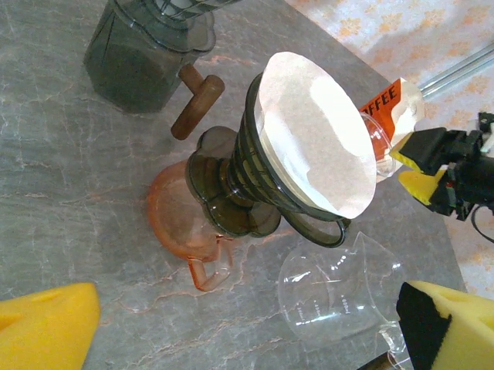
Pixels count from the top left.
How much reach is still needed along the approach axis to get level with the white filter @ [317, 146]? Answer in a sentence.
To be level with the white filter @ [317, 146], the gripper must still advance 10.2 centimeters.
Should the hand be moved left or right to match up with the white filter @ [317, 146]? Answer in a sentence.
In this image, the white filter @ [317, 146] sits on the gripper's right.
In the end effector frame, what up/down move lines me up with the white filter @ [317, 146]? Answer in a sentence.
Aligning the fingers with the white filter @ [317, 146], as seen in the wrist camera, takes a vertical move of 1.5 centimeters up.
